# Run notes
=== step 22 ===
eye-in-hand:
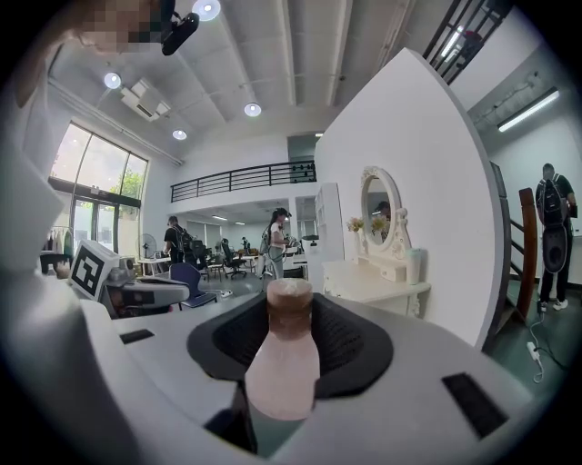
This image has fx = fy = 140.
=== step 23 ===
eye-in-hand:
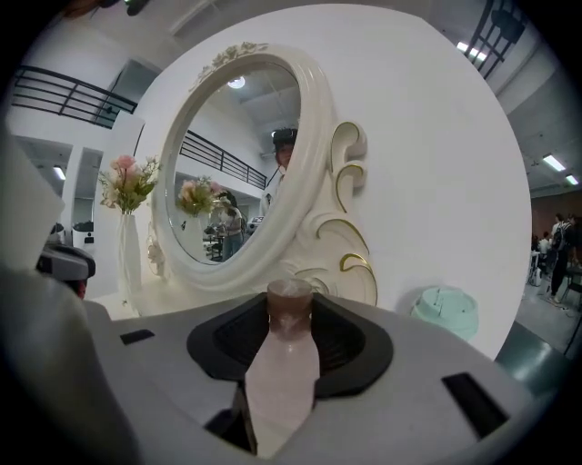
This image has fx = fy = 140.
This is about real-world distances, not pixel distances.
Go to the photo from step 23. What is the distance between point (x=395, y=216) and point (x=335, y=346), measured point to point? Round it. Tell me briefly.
approx 0.2 m
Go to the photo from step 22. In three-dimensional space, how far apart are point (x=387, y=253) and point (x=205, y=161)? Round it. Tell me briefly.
They're about 6.4 m apart.
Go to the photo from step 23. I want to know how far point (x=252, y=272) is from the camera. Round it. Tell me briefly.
0.2 m or so.
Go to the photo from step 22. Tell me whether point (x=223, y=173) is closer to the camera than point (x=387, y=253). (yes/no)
no
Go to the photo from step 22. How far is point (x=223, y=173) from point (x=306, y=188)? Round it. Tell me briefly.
I get 3.2 m.
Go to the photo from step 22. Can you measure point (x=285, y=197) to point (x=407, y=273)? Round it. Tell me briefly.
It's about 4.1 m.
